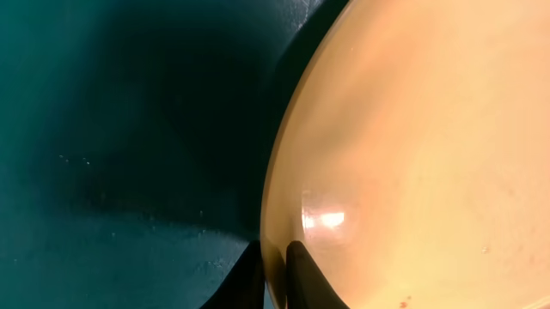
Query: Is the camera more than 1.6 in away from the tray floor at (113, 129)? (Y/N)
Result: Y.
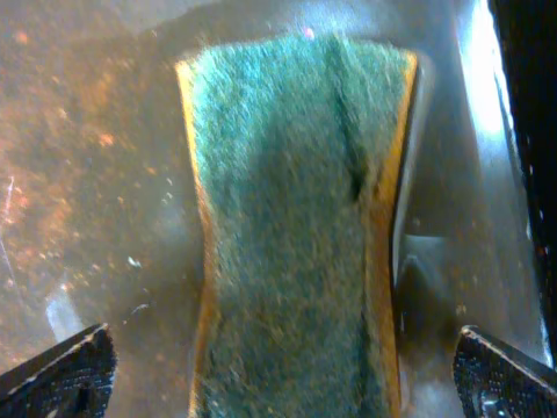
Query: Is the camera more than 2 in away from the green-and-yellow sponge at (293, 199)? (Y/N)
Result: Y.
